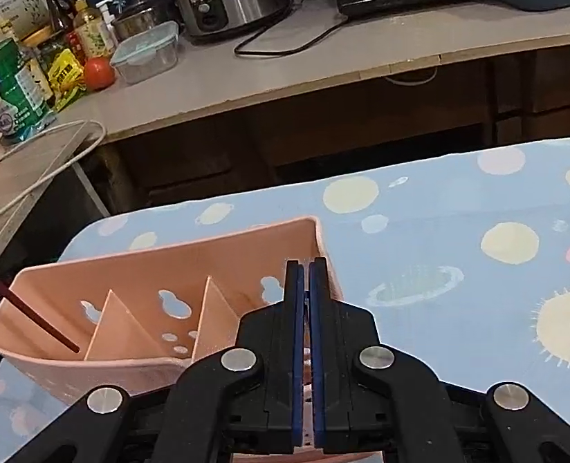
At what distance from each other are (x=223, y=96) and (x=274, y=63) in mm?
110

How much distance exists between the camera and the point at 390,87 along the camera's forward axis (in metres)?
0.67

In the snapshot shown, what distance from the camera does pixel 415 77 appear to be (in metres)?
0.65

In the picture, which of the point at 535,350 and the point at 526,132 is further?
the point at 526,132

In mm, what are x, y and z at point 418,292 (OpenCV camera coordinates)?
(99, 48, 308)

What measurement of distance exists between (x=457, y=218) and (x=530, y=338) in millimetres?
133

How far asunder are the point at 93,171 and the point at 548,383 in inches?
30.81

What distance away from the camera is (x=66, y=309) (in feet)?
0.80

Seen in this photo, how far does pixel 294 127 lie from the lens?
0.73 meters

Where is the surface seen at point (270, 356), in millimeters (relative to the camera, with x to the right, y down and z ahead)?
(-3, 27, 88)

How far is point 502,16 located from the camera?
0.57m

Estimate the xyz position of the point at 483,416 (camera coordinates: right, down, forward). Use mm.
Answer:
(35, 35, 68)

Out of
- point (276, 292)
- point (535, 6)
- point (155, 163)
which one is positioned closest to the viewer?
point (276, 292)

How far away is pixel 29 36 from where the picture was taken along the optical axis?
93.9 centimetres

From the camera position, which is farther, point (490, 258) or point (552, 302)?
point (490, 258)

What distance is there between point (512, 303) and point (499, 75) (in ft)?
1.80

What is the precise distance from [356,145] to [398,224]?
42.0cm

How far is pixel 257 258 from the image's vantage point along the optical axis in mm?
200

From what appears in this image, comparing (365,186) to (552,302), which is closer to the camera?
(552,302)

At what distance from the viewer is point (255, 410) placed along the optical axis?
75 millimetres

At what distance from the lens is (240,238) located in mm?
192

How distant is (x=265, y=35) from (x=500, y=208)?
24.53 inches

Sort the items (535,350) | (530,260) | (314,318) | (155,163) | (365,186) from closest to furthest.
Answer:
(314,318), (535,350), (530,260), (365,186), (155,163)
